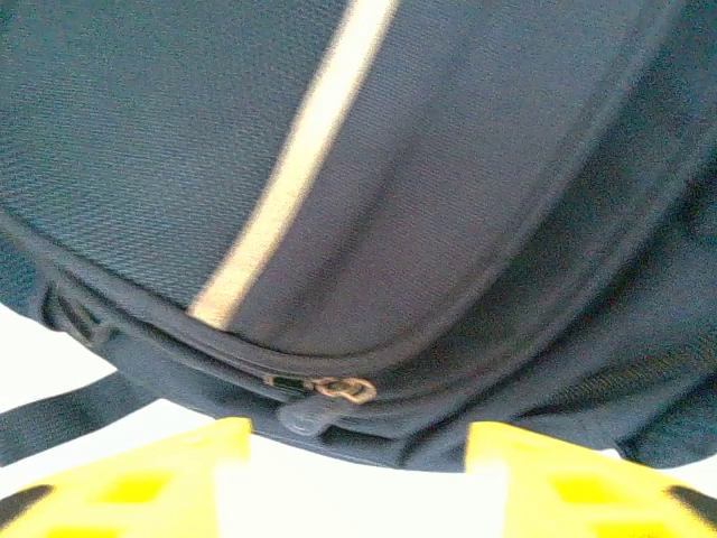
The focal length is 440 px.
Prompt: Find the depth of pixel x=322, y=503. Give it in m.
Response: 0.201 m

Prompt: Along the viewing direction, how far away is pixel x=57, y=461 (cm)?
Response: 22.9 cm

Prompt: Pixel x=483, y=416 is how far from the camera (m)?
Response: 0.138 m

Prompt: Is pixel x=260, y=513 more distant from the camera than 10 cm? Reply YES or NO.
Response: YES

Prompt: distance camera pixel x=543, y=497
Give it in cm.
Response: 6.2 cm

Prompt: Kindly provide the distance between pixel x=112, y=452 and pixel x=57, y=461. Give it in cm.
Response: 3.2 cm

